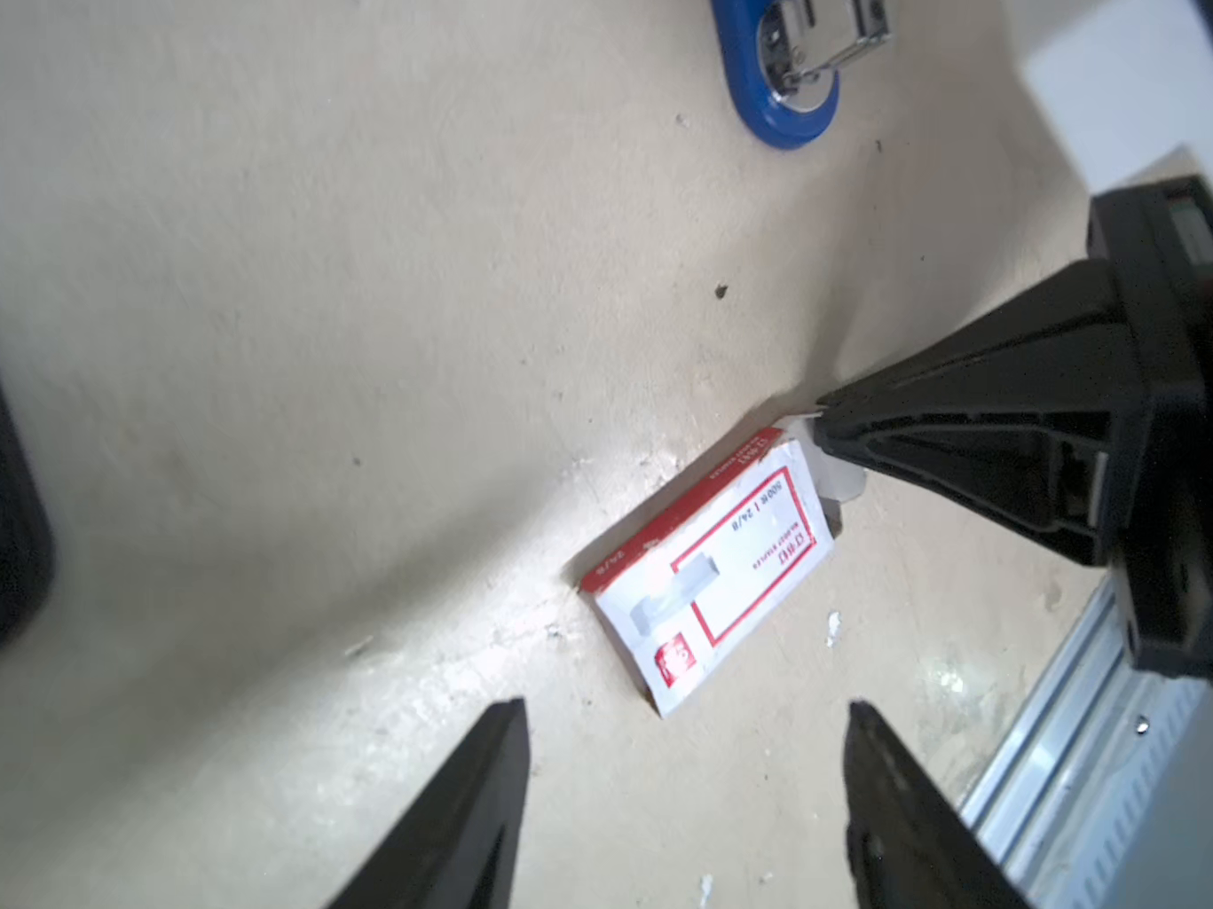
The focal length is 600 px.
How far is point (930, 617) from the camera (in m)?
0.22
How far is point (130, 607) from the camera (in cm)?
10.7
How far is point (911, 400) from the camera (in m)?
0.16
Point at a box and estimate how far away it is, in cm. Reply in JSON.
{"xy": [693, 583], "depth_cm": 15.8}
